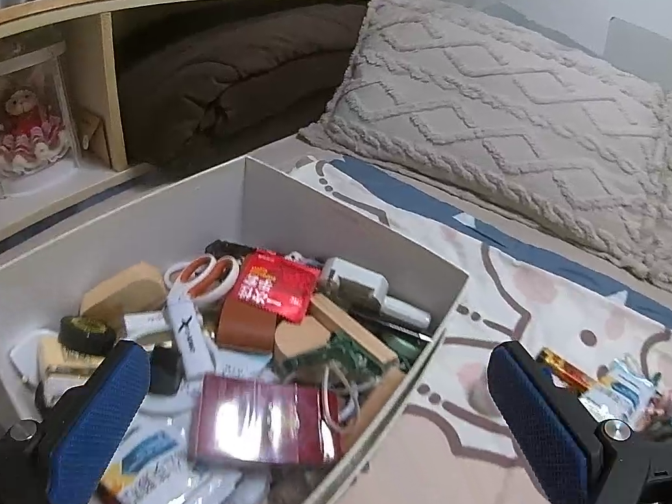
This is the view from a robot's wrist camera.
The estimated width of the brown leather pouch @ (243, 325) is 1.8 in.
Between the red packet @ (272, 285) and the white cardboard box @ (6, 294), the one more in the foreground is the white cardboard box.
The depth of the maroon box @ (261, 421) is 8.6 in.
